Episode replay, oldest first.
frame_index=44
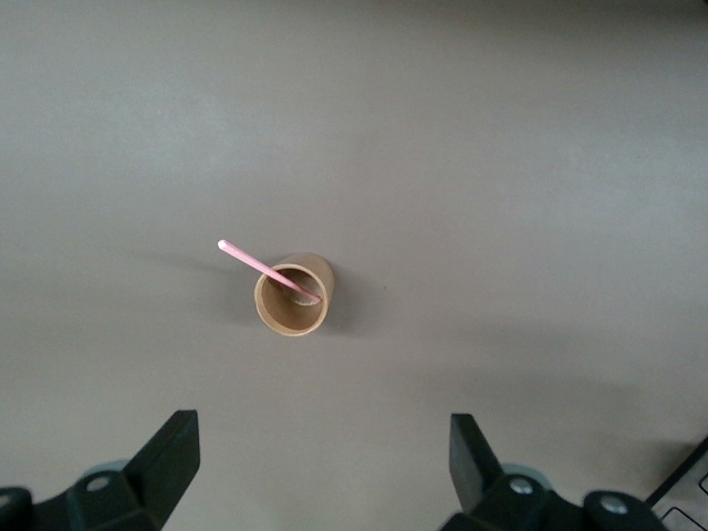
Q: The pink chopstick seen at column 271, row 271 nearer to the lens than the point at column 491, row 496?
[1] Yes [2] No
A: 2
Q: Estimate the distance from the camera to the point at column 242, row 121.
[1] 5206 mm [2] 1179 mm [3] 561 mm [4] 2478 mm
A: 3
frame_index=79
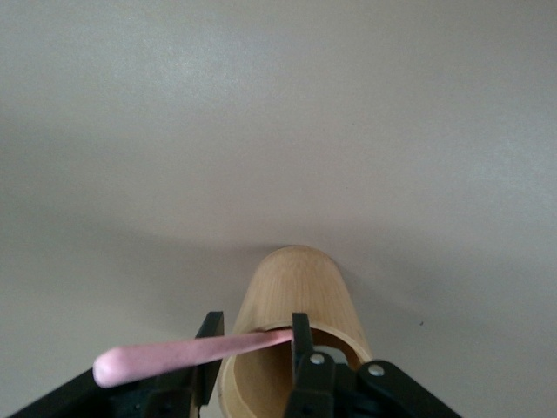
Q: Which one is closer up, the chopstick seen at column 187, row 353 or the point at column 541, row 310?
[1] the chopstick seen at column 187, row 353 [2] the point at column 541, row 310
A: 1
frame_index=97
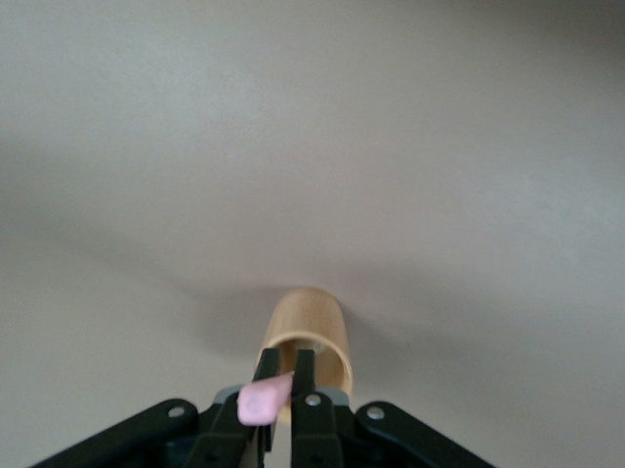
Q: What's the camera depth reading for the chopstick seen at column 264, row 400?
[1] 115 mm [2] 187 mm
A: 1
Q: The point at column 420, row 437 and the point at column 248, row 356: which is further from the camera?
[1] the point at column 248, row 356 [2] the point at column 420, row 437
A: 1
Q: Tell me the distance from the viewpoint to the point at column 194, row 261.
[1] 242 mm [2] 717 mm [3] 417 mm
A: 3
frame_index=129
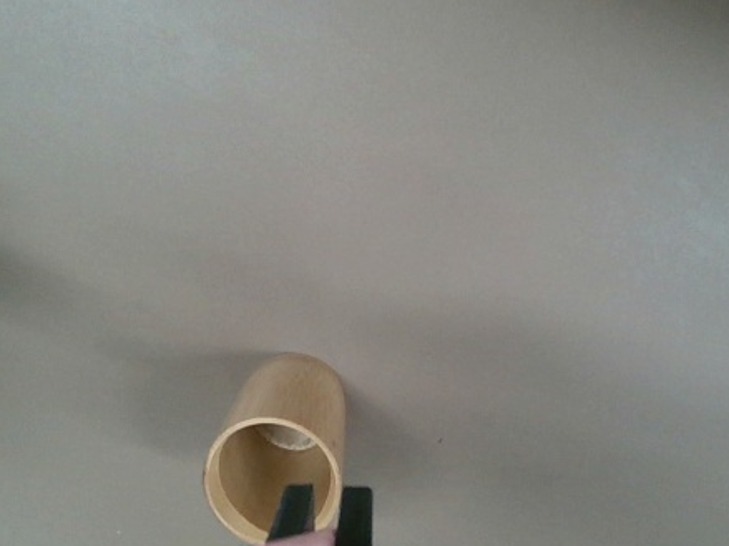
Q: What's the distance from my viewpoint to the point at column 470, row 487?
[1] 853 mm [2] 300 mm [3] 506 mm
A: 3
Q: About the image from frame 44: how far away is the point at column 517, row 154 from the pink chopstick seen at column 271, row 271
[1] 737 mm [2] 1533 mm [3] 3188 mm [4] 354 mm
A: 4
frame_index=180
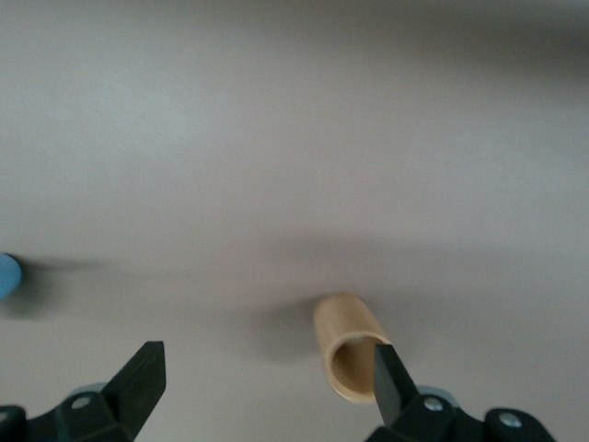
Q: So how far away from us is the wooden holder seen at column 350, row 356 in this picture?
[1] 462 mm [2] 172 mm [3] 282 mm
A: 1
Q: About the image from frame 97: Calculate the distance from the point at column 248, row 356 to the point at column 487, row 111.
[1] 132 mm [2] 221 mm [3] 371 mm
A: 3
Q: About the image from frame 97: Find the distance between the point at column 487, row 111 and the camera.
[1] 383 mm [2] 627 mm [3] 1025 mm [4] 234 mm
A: 1
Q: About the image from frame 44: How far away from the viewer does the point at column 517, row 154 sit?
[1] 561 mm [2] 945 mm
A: 1
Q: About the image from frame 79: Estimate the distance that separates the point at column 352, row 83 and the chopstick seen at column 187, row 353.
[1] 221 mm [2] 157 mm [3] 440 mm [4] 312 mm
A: 1
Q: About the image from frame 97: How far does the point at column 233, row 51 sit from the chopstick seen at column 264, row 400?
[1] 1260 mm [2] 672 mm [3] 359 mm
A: 3
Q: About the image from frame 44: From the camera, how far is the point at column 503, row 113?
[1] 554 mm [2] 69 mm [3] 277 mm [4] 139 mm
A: 1
